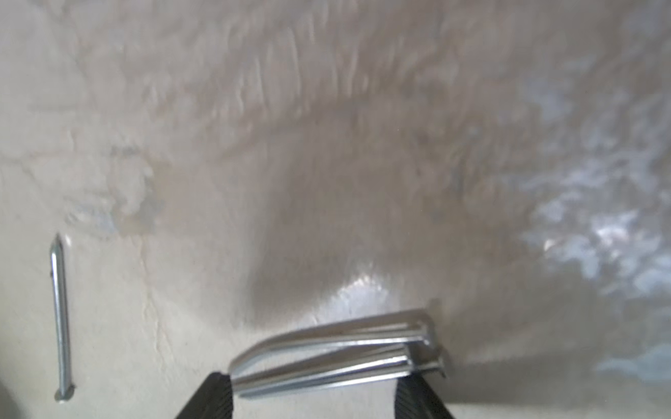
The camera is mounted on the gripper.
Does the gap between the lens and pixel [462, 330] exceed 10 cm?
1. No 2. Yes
1
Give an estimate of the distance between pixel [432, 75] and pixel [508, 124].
1.6 cm
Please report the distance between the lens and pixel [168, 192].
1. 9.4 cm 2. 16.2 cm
1
